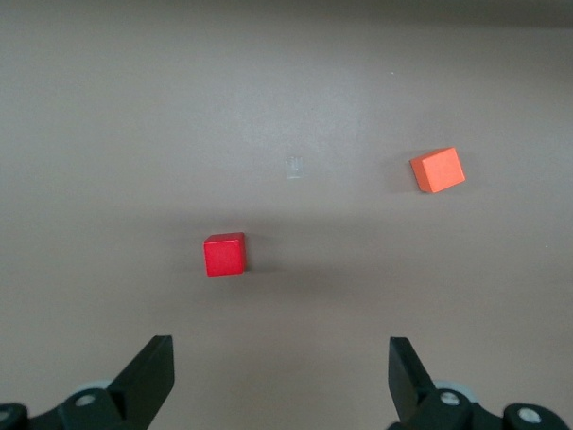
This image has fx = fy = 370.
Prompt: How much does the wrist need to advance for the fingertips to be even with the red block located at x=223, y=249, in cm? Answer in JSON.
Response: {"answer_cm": 32.5}

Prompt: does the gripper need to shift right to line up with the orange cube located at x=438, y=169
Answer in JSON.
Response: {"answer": true}

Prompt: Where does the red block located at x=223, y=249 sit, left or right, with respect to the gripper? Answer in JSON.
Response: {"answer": "left"}

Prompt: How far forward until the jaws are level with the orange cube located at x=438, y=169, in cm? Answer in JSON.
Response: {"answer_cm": 34.7}

